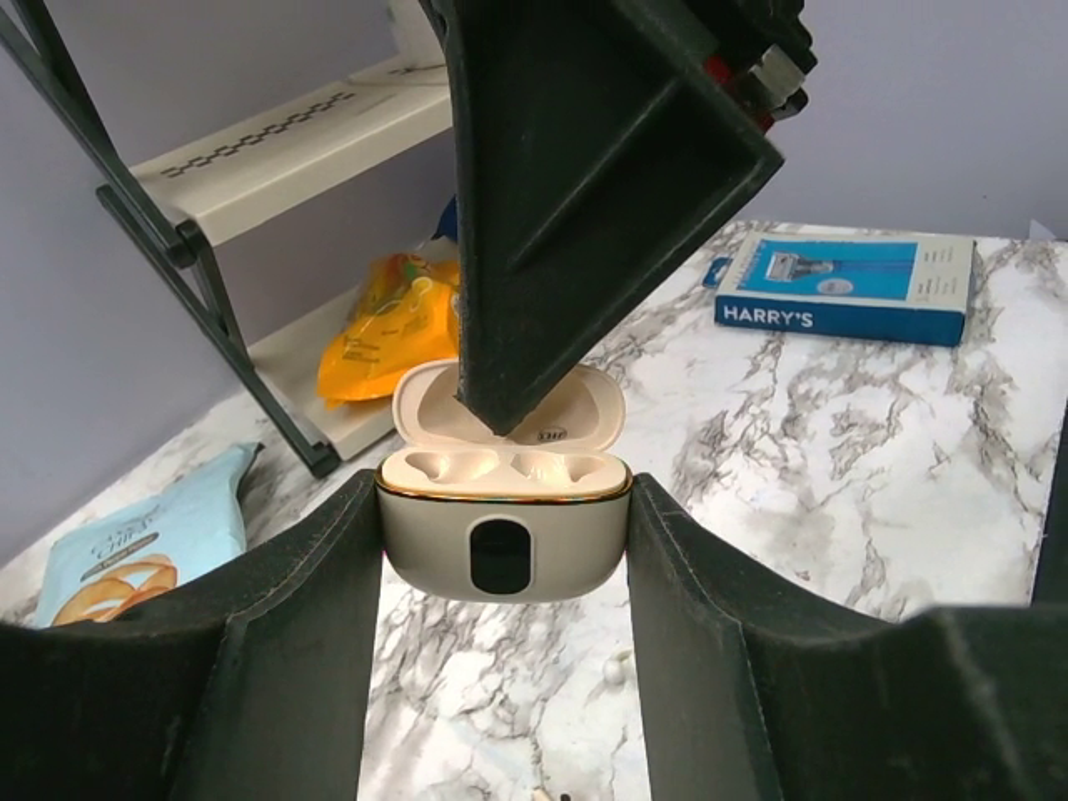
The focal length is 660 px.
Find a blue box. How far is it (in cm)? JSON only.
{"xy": [843, 289], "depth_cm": 53.6}
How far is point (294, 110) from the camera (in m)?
0.620
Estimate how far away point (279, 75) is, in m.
0.665
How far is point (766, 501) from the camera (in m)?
0.435
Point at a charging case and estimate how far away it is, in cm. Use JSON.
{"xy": [504, 553], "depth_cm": 13.1}
